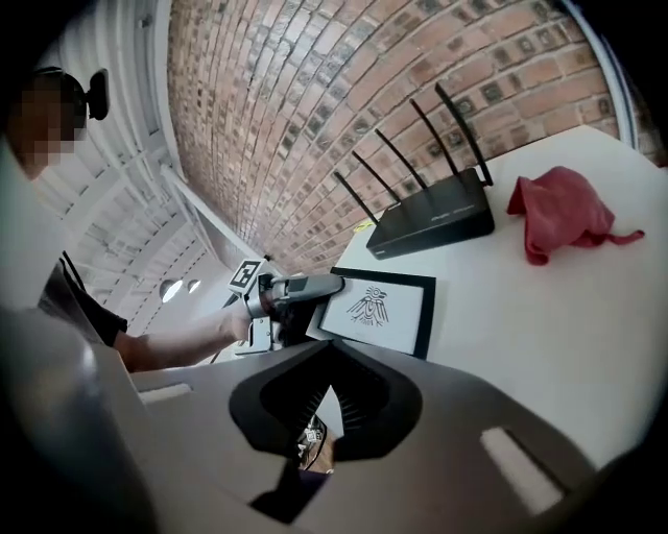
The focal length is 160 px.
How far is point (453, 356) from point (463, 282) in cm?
9.7

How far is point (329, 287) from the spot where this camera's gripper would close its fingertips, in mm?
111

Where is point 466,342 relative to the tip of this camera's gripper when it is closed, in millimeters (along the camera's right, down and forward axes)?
(146, 31, 17)

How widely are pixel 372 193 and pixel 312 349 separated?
0.575 metres

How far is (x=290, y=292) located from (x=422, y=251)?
0.241 metres

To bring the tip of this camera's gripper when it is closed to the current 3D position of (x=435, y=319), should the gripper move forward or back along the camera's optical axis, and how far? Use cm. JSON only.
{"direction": "forward", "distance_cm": 6.3}

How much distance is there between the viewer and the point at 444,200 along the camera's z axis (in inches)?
9.52

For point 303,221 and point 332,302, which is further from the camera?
point 303,221

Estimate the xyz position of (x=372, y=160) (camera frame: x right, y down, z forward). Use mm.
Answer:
(129, -332, 451)

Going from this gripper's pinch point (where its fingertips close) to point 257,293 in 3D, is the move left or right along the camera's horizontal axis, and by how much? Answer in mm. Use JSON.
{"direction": "left", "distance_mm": 97}

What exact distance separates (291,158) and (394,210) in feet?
1.637

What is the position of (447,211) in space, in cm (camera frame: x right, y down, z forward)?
(18.9, -8.3, 21.8)

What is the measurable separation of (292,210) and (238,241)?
2.861 ft

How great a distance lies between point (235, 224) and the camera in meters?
1.543

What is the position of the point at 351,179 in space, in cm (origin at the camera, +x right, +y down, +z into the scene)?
(7.0, -30.7, 54.6)

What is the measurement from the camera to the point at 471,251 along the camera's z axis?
0.186 m

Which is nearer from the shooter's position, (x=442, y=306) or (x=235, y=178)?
(x=442, y=306)

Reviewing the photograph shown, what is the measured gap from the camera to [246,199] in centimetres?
102.6

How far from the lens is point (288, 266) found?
5.412 ft

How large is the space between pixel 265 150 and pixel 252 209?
589 mm

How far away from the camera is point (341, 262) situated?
525 millimetres

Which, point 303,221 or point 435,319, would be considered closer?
point 435,319

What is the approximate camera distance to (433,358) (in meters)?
0.138

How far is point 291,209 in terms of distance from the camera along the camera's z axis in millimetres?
863

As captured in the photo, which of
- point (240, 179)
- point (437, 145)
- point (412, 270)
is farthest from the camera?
point (240, 179)

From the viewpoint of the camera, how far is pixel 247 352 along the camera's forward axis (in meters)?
0.183

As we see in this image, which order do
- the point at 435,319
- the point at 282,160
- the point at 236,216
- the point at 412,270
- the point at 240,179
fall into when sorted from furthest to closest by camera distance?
the point at 236,216 → the point at 240,179 → the point at 282,160 → the point at 412,270 → the point at 435,319
